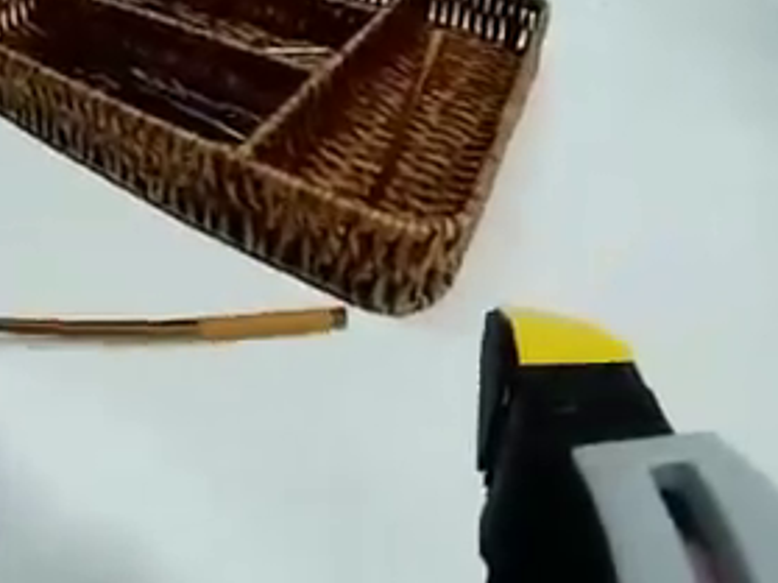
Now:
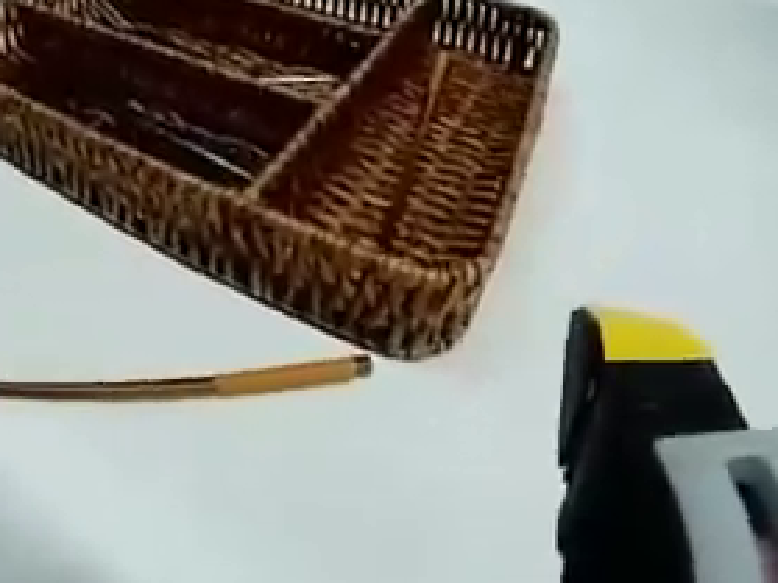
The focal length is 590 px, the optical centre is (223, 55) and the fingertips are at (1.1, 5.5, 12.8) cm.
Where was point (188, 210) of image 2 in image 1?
[185, 168]
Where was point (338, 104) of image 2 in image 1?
[331, 72]
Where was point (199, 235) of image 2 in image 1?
[195, 191]
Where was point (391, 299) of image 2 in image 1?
[374, 252]
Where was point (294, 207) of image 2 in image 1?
[287, 166]
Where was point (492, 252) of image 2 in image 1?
[473, 211]
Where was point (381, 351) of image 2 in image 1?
[363, 305]
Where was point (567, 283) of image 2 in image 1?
[551, 248]
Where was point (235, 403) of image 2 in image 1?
[218, 348]
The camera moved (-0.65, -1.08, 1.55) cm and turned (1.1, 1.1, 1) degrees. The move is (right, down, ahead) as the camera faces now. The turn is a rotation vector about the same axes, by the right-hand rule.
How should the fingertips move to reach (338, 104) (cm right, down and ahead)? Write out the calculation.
Match in image 1: (331, 72)
Lens distortion: small
Without the rotation = (331, 72) rotated by (-1.1, -1.1, -1) degrees = (320, 81)
Parallax in y = 81 - 104 = -23 px
Pixels from centre = 81 - 55 = 26 px
Depth = (focal length × move down - pixels from centre × move ahead) / parallax = (590 × (-1.08) - 26 × 1.55) / (-23) = (-637.2 - 40.3) / (-23) = -677.5 / (-23) = 29.5 cm
Right of the camera = (x - centre x) × depth / focal length = (338 - 223) × 29.5 / 590 = 5.8 cm
Down from the camera = (y - centre y) × depth / focal length = (104 - 55) × 29.5 / 590 = 2.5 cm
Offset = (right, down, depth) - fingertips = (5.8, 2.5, 29.5) - (1.1, 5.5, 12.8) = (4.7, -3.0, 16.7) cm
Would the fingertips close on that exact spot? no
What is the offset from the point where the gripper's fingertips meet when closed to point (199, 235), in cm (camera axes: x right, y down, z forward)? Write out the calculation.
Match in image 1: (195, 191)
Lens distortion: too large to triangulate
Estimated depth ≈ 24.5 cm
Right of the camera ≈ -1.0 cm
Down from the camera ≈ 7.8 cm
Offset = (right, down, depth) - fingertips = (-1.0, 7.8, 24.5) - (1.1, 5.5, 12.8) = (-2.1, 2.3, 11.7) cm
Would the fingertips close on that exact spot? no
